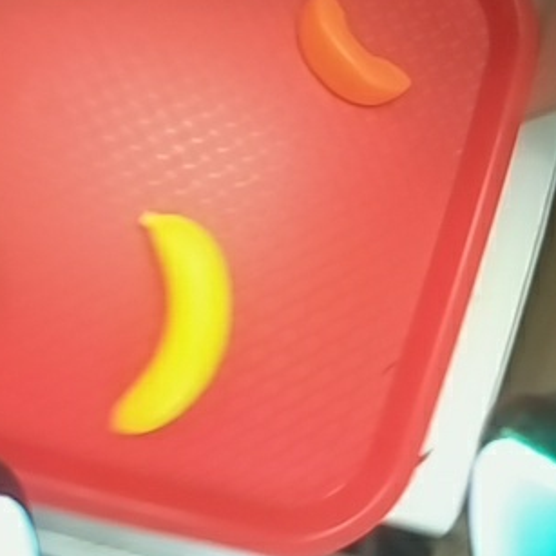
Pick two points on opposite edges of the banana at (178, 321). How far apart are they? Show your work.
True size ≈ 8.8 cm
Endpoints: (163, 427), (193, 221)
Size in pixels = √((193 - 163)² + (427 - 221)²) = 208 px
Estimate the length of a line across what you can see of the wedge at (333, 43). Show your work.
True size ≈ 5.7 cm
Endpoints: (302, 9), (385, 102)
Size in pixels = √((385 - 302)² + (102 - 9)²) = 125 px
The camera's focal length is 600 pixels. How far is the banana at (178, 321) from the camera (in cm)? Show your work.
Distance from the camera = focal length · true size / size in pixels = 600 · 8.8 / 208 = 25.4 cm
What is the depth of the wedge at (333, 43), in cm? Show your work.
Distance from the camera = focal length · true size / size in pixels = 600 · 5.7 / 125 = 27.4 cm
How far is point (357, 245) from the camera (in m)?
0.282
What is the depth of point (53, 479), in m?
0.246
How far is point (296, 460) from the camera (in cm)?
27.8
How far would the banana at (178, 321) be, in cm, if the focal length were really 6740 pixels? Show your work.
Distance from the camera = focal length · true size / size in pixels = 6740 · 8.8 / 208 = 285.2 cm
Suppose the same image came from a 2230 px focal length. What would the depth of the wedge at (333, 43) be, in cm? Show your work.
Distance from the camera = focal length · true size / size in pixels = 2230 · 5.7 / 125 = 101.7 cm
